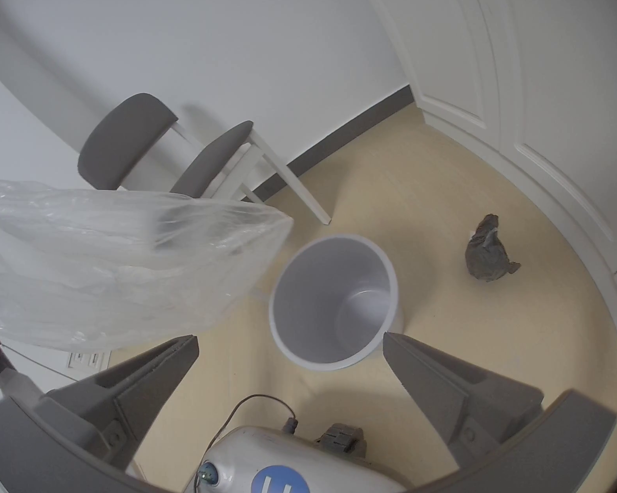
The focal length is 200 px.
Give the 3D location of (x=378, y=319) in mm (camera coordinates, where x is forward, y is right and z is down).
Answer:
(477, 175, 179)

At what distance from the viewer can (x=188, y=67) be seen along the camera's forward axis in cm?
52.7

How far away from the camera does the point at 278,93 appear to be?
0.696 meters

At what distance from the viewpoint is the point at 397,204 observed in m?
0.610

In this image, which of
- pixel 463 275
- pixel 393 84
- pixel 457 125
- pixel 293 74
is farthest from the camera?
pixel 393 84

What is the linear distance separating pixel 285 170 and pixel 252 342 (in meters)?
0.573

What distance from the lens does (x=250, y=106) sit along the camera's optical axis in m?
0.713

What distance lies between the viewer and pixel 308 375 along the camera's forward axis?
0.498m

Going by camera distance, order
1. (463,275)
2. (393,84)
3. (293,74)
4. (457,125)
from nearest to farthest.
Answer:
(463,275)
(457,125)
(293,74)
(393,84)

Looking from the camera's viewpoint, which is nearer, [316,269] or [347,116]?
[316,269]

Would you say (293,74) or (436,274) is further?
(293,74)

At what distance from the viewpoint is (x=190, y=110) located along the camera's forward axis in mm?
656

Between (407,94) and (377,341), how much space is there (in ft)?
3.450

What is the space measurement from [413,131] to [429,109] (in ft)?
0.473

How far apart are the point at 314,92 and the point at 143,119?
26.65 inches

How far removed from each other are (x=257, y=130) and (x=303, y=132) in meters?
0.212

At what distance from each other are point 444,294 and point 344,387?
0.318 meters

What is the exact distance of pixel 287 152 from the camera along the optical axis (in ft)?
2.978

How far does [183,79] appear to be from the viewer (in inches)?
21.86

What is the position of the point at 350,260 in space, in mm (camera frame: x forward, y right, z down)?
(408, 85, 29)

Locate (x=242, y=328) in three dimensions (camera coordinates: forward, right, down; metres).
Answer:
(0.710, -0.243, 0.312)

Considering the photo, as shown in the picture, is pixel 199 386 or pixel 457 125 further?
pixel 199 386

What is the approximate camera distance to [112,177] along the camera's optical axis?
0.465m
